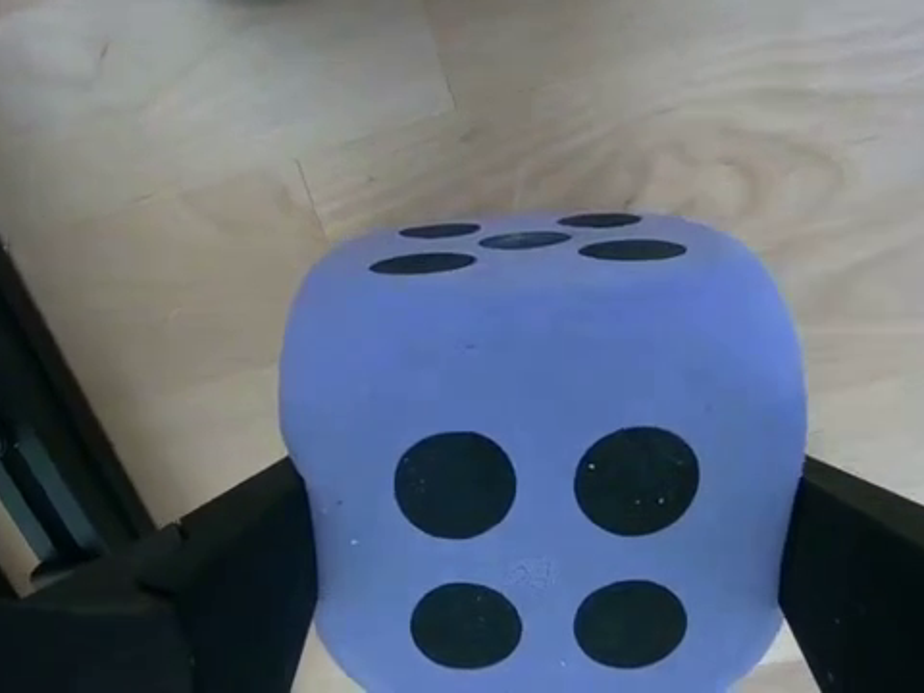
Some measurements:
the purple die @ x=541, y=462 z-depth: 7.9cm
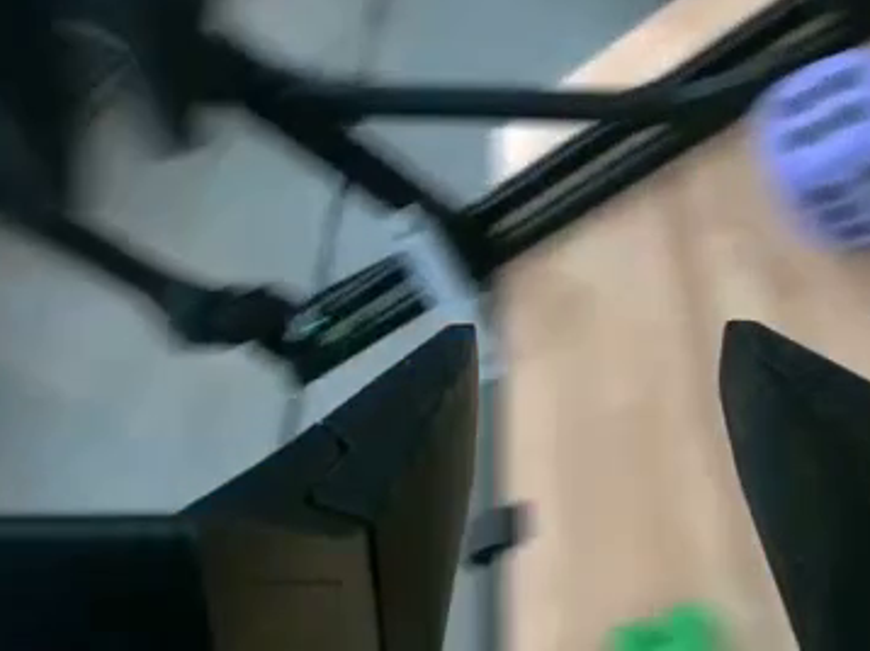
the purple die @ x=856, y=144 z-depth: 39.2cm
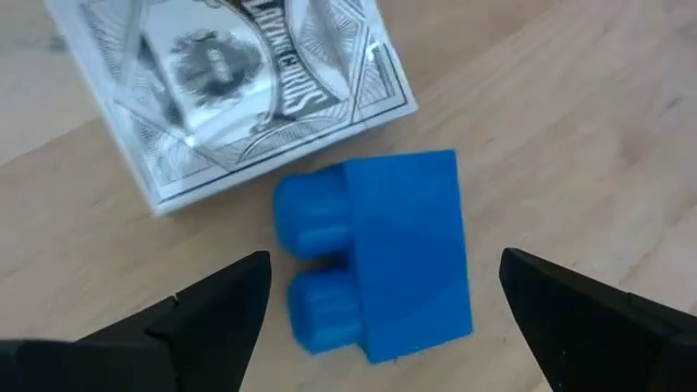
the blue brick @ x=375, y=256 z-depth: 10.7cm
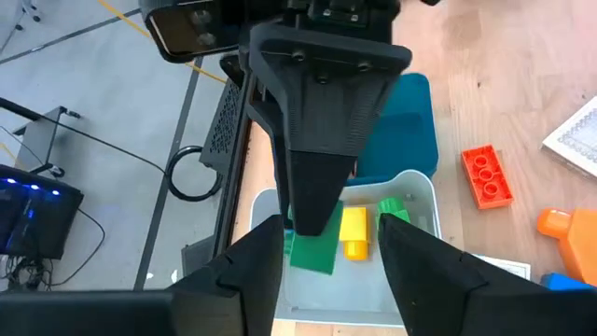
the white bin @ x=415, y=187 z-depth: 30.3cm
